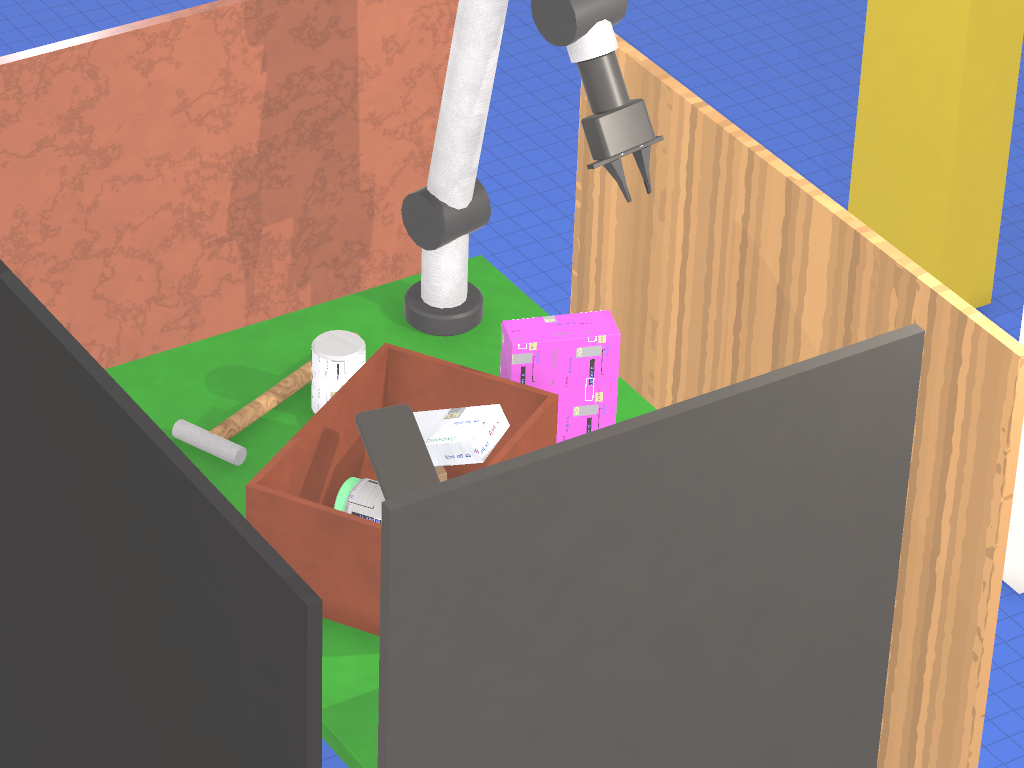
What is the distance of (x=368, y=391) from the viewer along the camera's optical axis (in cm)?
504.3

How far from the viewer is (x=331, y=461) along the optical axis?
4.994 metres

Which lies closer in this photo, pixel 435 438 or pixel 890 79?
pixel 435 438

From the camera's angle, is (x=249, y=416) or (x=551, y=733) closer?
(x=551, y=733)

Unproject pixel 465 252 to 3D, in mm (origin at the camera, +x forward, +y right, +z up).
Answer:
(5368, -66, 188)

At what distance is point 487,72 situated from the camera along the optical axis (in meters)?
5.155

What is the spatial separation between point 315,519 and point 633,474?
1.574ft

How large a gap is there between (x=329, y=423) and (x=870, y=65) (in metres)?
2.291

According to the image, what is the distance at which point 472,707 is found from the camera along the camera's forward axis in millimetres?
4548

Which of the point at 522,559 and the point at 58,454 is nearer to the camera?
the point at 522,559

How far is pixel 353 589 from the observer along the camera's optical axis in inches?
188.77

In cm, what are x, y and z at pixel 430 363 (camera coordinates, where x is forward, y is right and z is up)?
(504.4, -10.9, 2.8)

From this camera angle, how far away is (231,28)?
522.0 cm

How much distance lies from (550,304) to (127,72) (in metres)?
1.979

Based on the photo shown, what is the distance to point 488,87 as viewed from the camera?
5177 millimetres

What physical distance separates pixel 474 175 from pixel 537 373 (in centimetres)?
39.8

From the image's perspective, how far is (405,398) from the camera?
509.5 centimetres
